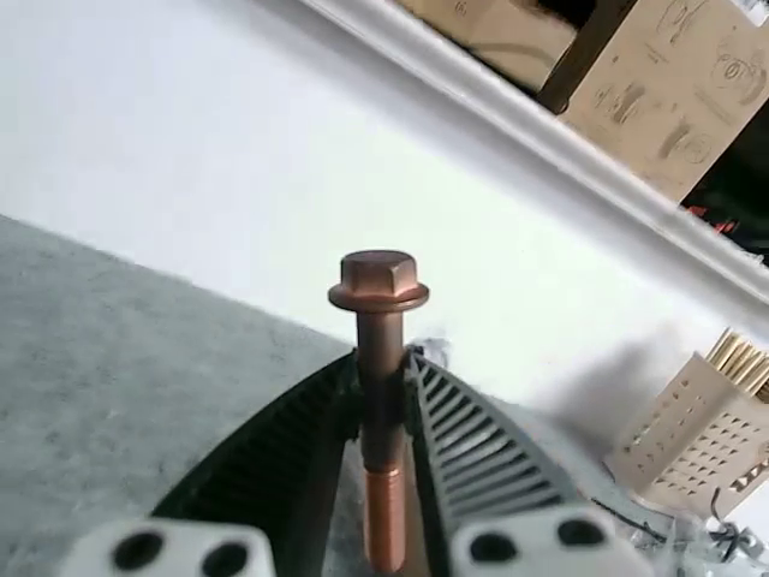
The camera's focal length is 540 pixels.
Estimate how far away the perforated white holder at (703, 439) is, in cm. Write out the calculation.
True span ≈ 15.0 cm
Opposite edges: (656, 506), (742, 389)
Span in pixels = √((742 − 656)² + (506 − 389)²) = 145 px
Distance from the camera = focal length × true span / span in pixels = 540 × 15.0 / 145 = 55.9 cm
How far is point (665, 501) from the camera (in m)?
0.56
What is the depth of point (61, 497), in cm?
23.5
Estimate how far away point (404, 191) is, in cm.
46.5
